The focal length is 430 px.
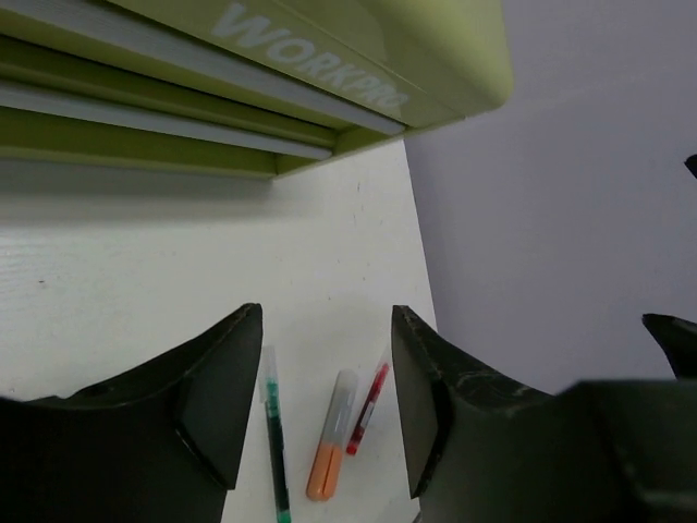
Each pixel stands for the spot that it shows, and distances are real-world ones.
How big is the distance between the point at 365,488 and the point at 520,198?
438mm

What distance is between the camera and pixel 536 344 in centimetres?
62.8

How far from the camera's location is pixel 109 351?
242 millimetres

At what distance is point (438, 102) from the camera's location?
0.794 ft

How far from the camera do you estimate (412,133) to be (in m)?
0.30

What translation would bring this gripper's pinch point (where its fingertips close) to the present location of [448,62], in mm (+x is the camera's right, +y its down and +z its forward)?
(54, -108, 42)

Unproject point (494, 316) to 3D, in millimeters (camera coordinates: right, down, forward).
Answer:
(237, 78, 654)

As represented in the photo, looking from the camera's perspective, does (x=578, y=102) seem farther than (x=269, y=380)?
Yes

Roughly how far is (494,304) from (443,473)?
0.62m

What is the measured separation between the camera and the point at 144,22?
12.8 centimetres

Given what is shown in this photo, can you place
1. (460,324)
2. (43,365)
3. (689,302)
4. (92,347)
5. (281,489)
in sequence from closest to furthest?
(43,365) → (92,347) → (281,489) → (689,302) → (460,324)

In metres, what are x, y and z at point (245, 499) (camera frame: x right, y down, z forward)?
(-0.069, 0.170, 0.308)

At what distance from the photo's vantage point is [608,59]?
0.54 m

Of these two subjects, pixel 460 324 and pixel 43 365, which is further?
pixel 460 324

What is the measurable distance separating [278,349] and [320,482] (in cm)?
12.1

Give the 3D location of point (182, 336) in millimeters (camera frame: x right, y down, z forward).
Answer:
(-105, 47, 283)

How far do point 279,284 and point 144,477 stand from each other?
0.31m

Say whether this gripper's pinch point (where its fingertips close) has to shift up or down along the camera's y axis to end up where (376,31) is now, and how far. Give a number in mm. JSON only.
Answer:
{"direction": "up", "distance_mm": 101}

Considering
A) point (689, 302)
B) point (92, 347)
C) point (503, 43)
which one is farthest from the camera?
point (689, 302)

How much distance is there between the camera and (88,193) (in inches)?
9.61

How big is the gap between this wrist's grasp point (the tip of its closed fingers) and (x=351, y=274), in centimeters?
32.1

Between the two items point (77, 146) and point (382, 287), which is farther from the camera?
point (382, 287)

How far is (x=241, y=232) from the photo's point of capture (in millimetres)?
341

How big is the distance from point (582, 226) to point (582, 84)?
0.18 meters

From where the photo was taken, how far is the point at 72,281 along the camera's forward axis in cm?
23.0

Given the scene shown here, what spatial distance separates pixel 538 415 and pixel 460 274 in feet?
2.15

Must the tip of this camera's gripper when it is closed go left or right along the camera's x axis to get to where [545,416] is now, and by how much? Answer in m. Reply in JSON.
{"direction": "right", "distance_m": 0.026}
